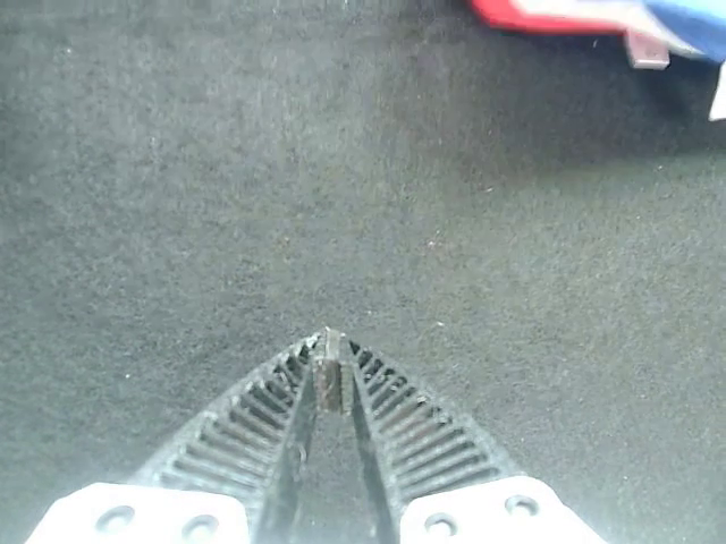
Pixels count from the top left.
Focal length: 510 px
**Question:** Say which is nearer to the lens: the spot at (607, 499) or the spot at (110, 466).
**Answer:** the spot at (110, 466)

**Question:** What's the camera's distance to the spot at (293, 260)? No need to be exact.
**Answer:** 16 centimetres

**Question:** need distance the spot at (607, 499) to the spot at (110, 466)
No need to be exact.
**Answer:** 15 centimetres

**Question:** Going by depth from the camera, is the spot at (665, 303) the nearer one relative to the spot at (339, 363)? Yes or no?
**Answer:** no

**Question:** What's the z-distance of the spot at (252, 252) from the camera? No need to be exact.
**Answer:** 16 centimetres

